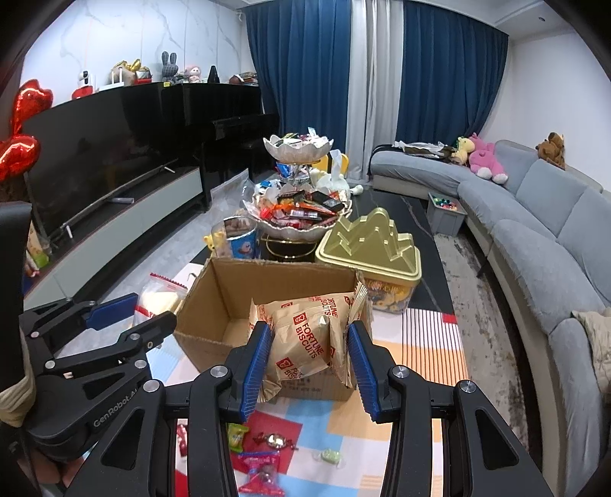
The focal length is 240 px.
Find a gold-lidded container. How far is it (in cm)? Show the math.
Location: (370, 244)
Opposite edges: (336, 222), (414, 288)
Apparent span = √((414 − 336)² + (288 − 222)²) = 102 px
Actual span ≈ 19.2 cm
Depth = focal length × actual span ÷ apparent span = 240 × 19.2 ÷ 102 = 45.2 cm
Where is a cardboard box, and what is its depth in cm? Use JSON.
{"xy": [213, 316], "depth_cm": 35.6}
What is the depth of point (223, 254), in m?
0.460
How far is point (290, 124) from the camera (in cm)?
231.8
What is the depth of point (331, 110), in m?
2.133
